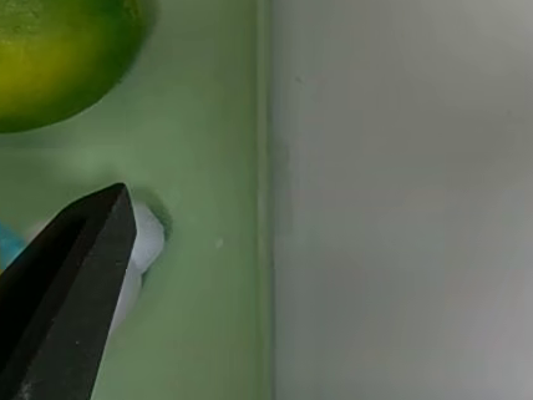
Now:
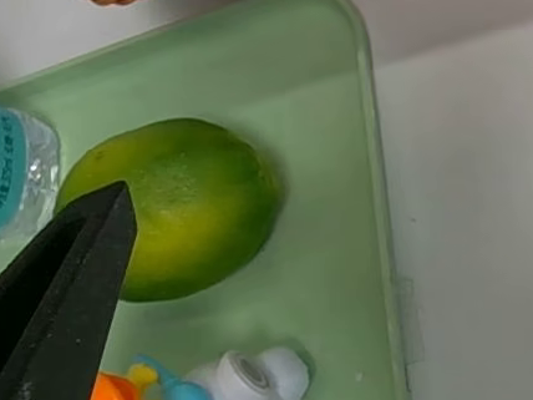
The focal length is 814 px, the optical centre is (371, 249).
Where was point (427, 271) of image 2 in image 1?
[306, 139]
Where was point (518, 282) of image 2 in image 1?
[402, 168]
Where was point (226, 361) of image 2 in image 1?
hidden
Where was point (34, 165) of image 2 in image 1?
out of view
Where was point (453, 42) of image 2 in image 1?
out of view
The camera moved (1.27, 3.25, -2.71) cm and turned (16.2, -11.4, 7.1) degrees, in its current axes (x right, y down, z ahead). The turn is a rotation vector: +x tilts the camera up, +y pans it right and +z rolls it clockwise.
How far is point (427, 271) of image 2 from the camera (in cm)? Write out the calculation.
Same point in image 1: (306, 139)
Lens distortion: small
Corrected for the turn = (306, 139) rotated by (-16.2, 11.4, -7.1) degrees = (471, 370)
Parallax in y = 370 − 271 = 99 px
Pixels from centre = 370 − 249 = 121 px
Depth = (focal length × move down − pixels from centre × move ahead) ÷ parallax = (814 × 3.25 − 121 × (-2.71)) ÷ 99 = (2645.5 − (-327.91)) ÷ 99 = 2973.41 ÷ 99 = 30.0 cm
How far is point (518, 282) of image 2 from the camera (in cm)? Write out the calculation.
Same point in image 1: (402, 168)
Lens distortion: small
Corrected for the turn = (402, 168) rotated by (-16.2, 11.4, -7.1) degrees = (574, 387)
Parallax in y = 387 − 282 = 105 px
Pixels from centre = 387 − 249 = 138 px
Depth = (focal length × move down − pixels from centre × move ahead) ÷ parallax = (814 × 3.25 − 138 × (-2.71)) ÷ 105 = (2645.5 − (-373.98)) ÷ 105 = 3019.48 ÷ 105 = 28.8 cm
